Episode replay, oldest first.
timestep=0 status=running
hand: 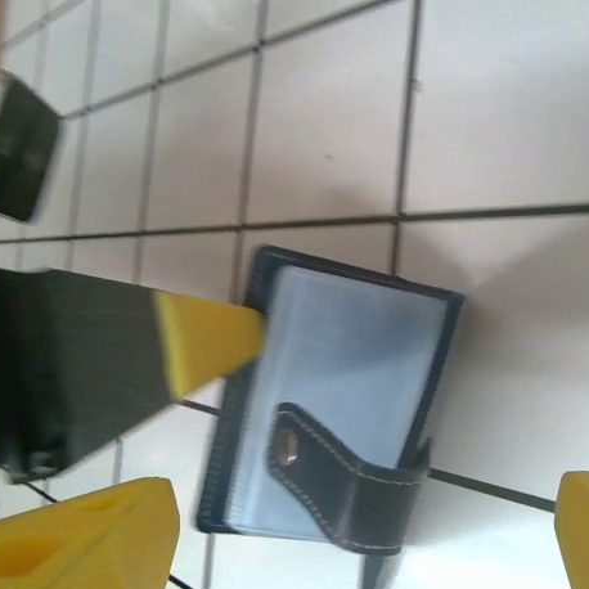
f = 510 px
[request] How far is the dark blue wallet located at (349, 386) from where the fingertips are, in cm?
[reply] ~9.1 cm
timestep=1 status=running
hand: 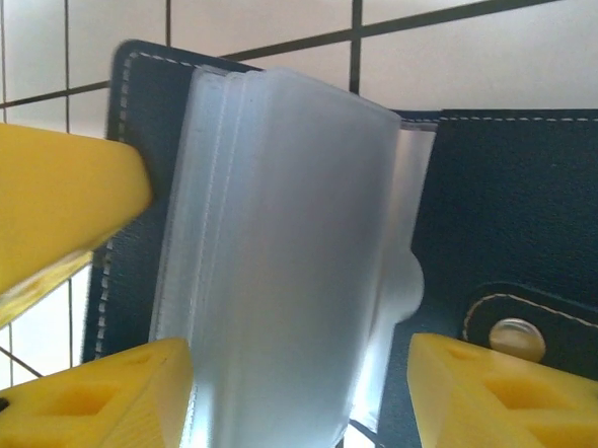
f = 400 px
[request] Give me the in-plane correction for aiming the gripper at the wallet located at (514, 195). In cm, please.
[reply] 5.4 cm right / 3.1 cm up
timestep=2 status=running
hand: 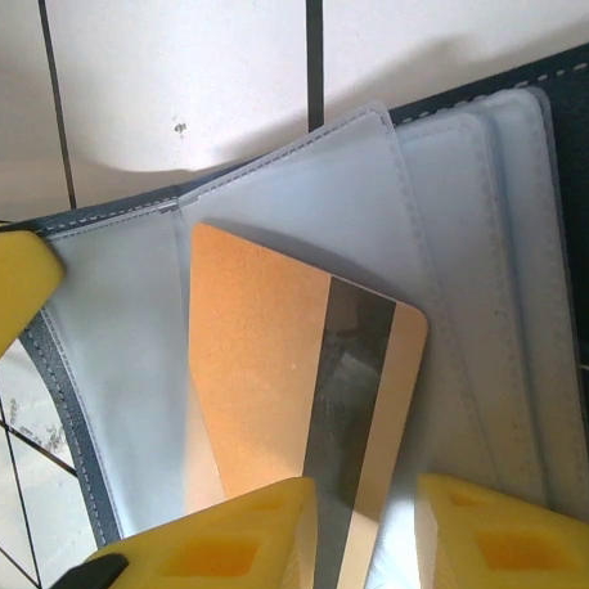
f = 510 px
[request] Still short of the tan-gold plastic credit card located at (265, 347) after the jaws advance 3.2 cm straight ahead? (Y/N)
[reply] N
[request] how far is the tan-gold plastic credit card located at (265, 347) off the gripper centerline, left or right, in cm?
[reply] 2.0 cm left
